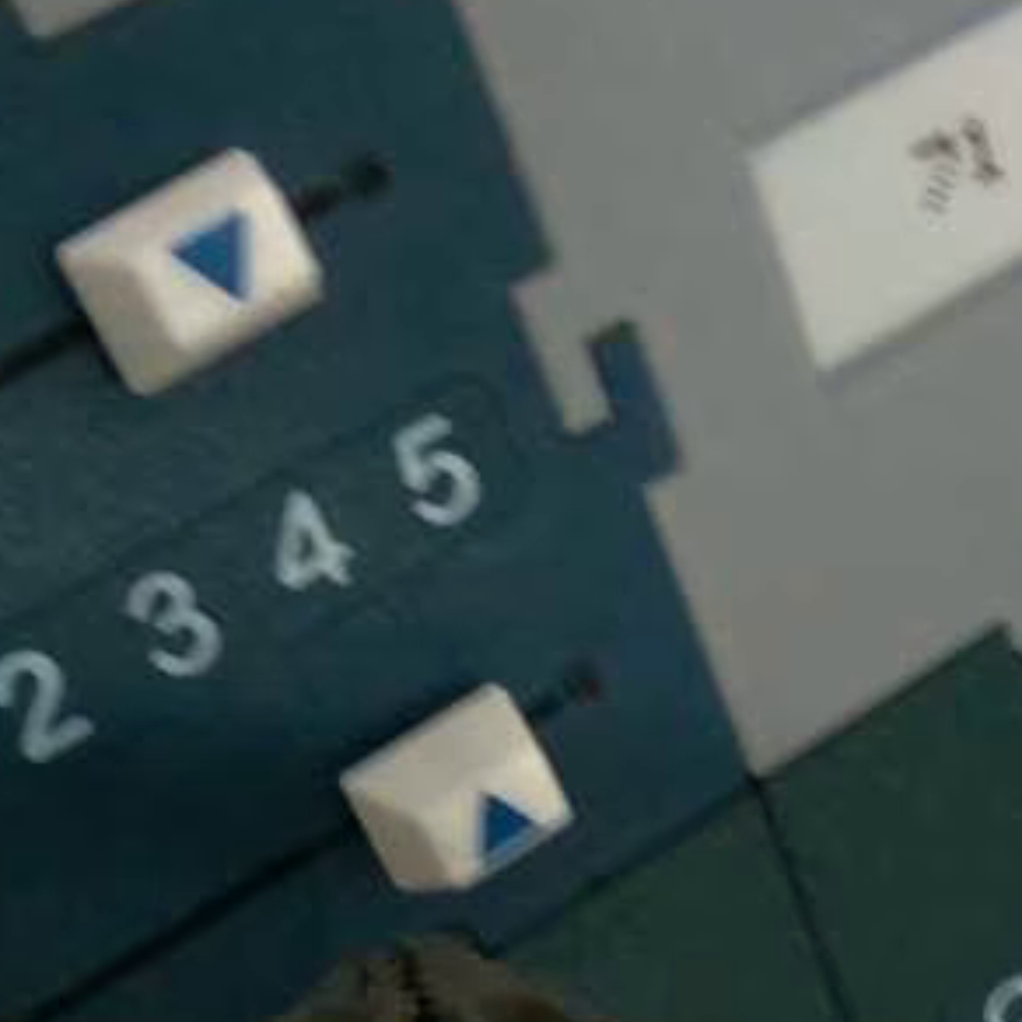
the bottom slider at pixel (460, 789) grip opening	1.9 cm
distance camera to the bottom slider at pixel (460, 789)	14.3 cm
